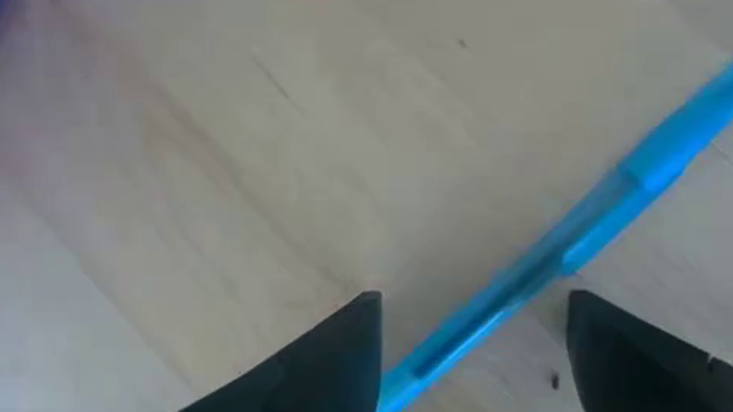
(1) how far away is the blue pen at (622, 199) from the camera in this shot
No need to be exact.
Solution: Approximately 4 inches.
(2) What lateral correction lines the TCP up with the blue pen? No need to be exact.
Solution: Right by 1 inch.
